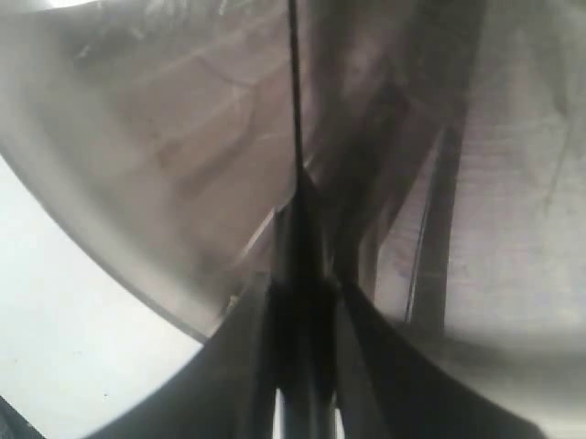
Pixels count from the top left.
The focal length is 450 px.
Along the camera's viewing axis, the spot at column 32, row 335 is 183 millimeters out.
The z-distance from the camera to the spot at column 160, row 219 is 148 millimeters.
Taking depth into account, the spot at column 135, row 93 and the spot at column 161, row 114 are 9 millimeters apart.
